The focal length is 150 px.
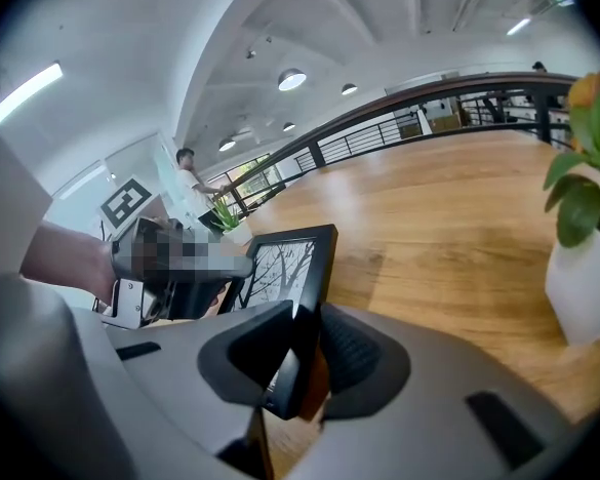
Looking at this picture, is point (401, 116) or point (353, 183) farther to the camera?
point (401, 116)

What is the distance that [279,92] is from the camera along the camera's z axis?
10.812ft

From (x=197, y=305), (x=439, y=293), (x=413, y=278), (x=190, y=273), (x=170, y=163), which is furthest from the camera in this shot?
(x=170, y=163)

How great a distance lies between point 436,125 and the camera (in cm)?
285.2

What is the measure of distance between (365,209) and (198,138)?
4.947 meters

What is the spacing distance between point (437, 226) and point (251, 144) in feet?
19.253

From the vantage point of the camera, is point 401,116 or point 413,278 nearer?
point 413,278

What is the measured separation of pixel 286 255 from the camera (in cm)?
14.3

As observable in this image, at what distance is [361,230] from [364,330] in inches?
6.04

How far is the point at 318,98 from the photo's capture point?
3.943 m

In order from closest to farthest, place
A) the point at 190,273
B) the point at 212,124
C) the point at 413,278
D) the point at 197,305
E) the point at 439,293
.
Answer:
1. the point at 439,293
2. the point at 413,278
3. the point at 190,273
4. the point at 197,305
5. the point at 212,124

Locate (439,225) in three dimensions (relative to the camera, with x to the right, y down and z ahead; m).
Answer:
(0.156, -0.014, 0.136)

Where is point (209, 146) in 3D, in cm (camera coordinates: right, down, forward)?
(-263.2, -264.8, 364.8)

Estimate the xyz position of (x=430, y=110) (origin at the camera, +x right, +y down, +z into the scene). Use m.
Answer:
(4.028, -3.955, 2.899)

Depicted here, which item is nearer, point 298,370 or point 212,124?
point 298,370

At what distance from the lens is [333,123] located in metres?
0.682

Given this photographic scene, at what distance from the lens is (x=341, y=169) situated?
55.0 centimetres

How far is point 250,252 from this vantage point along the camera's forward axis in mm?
163

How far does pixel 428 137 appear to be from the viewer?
18.55 inches

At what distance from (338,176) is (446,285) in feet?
1.500

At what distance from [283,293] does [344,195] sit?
270 mm

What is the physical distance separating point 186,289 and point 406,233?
0.263m

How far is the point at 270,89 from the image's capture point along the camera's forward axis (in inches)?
118.68
